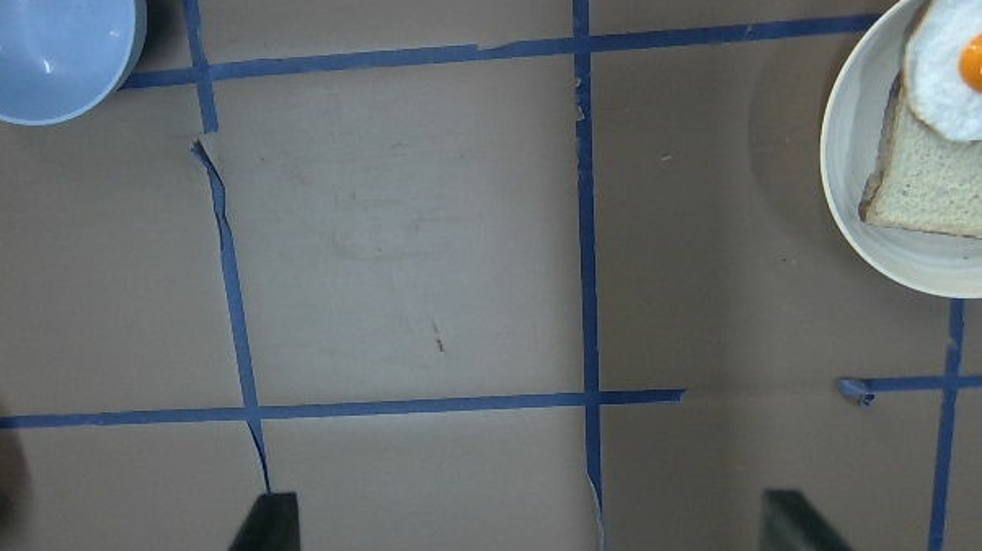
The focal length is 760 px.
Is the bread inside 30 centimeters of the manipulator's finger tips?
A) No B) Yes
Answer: A)
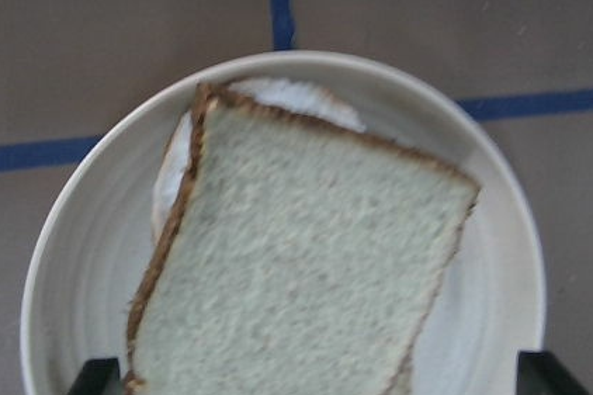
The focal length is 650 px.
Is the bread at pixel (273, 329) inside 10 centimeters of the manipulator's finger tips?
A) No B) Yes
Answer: B)
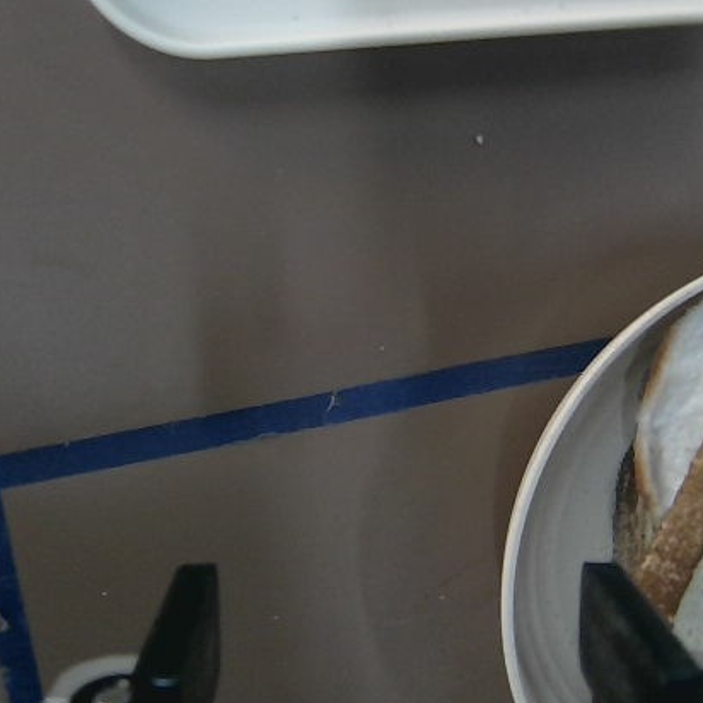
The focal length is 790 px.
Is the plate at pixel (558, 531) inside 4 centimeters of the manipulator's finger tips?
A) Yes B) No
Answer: B)
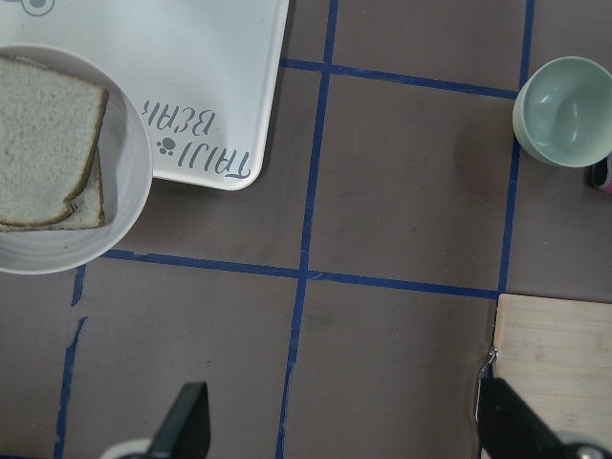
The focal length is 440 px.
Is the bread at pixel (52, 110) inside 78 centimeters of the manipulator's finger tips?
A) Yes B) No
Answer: A)
